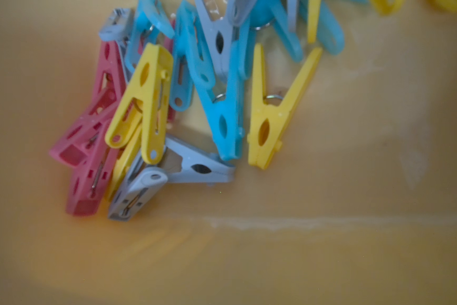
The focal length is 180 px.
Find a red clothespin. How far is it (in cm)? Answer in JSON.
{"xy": [70, 150], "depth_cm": 10.0}
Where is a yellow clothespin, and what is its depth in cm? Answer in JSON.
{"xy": [270, 117], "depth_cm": 8.4}
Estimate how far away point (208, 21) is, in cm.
9.7
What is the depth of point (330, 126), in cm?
8.7
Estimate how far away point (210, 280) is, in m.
0.066
